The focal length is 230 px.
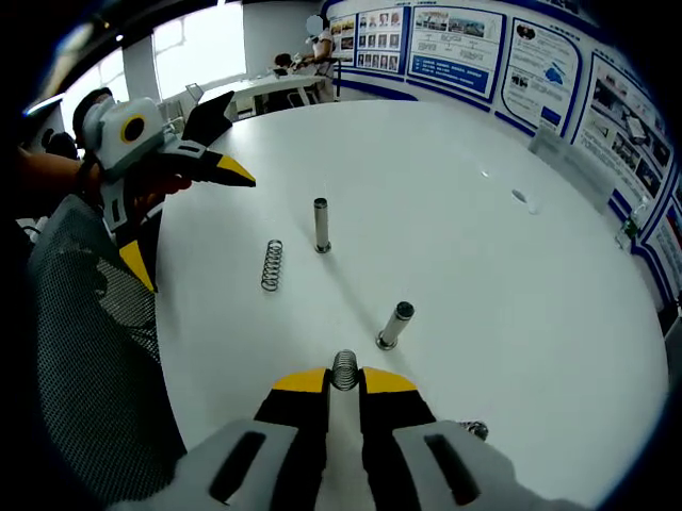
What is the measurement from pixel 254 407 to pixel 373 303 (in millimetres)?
132

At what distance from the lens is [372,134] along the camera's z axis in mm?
444

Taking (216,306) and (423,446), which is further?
(216,306)

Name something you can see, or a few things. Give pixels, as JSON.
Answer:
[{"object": "wall posters", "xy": [458, 44]}, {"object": "spring", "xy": [343, 368]}]

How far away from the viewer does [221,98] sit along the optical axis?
407 mm

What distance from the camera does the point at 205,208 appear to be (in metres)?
0.27

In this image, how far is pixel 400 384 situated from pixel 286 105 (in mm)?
2611

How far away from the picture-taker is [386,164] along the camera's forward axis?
1.150ft

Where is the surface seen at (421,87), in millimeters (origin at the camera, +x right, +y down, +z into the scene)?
(884, -2031, 1919)

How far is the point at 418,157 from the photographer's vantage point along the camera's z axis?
383mm

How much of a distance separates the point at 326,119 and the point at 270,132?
158mm

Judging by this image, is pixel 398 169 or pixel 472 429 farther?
pixel 398 169

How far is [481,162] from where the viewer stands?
411 millimetres

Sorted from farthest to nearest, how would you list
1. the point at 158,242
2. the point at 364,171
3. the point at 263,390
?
the point at 364,171 > the point at 158,242 > the point at 263,390

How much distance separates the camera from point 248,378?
14.7 cm

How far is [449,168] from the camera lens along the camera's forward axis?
0.36 m

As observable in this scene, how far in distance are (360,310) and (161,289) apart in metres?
0.22

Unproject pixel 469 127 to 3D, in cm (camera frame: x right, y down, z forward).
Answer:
(45.6, -49.8, 62.5)
